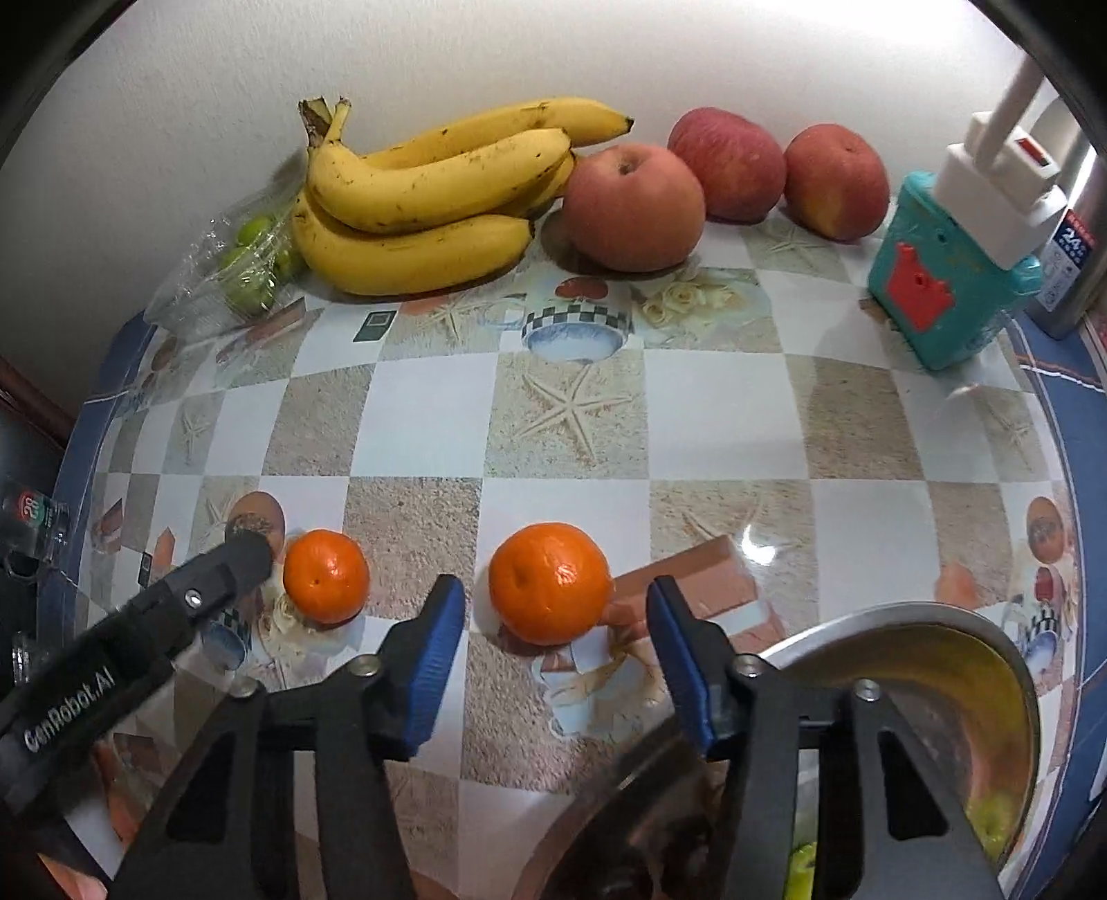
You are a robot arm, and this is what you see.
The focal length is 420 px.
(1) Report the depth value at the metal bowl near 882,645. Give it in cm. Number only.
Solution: 10.2
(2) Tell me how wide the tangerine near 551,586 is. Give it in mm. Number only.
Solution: 37
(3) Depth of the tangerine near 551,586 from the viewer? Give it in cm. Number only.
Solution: 12.1
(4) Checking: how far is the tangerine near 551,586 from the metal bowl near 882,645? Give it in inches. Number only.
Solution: 4.6
